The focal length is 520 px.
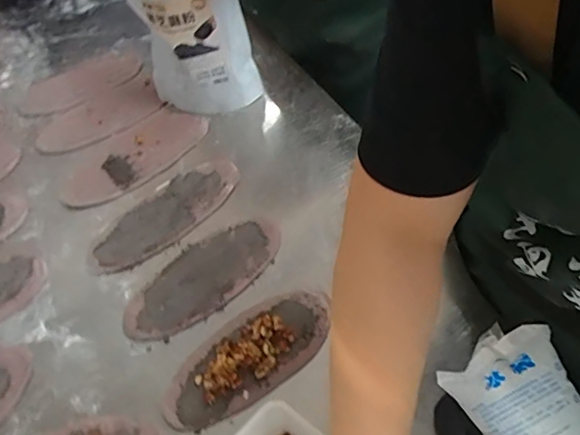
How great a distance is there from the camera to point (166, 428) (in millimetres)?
511

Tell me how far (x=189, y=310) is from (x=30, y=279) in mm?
198

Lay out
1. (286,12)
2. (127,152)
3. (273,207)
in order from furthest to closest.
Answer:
(286,12)
(127,152)
(273,207)

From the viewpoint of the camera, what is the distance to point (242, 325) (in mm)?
561

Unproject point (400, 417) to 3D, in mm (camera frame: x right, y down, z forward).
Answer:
(75, 135, 349)

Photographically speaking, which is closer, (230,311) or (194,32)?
(230,311)

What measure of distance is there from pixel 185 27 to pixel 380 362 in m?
0.50

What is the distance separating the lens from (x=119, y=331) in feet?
1.94

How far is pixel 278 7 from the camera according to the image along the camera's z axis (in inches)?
33.39

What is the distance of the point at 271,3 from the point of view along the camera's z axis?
840 mm

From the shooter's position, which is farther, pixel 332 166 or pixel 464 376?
pixel 332 166

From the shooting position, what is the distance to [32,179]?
738 mm

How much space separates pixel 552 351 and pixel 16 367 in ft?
1.72

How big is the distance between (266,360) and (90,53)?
2.124 ft

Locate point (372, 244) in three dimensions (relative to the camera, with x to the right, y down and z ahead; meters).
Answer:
(0.055, 0.018, 0.339)

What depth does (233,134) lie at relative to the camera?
76.0cm

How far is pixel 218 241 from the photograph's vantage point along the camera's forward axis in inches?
24.88

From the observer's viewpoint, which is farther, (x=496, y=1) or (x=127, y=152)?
(x=127, y=152)

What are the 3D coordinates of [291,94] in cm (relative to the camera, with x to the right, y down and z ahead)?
(0.5, -18.8, 79.4)

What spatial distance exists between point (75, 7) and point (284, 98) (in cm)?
49.3

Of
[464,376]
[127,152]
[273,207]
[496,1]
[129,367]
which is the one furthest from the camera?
[127,152]

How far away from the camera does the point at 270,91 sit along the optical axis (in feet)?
2.64

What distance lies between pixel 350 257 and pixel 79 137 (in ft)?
1.88
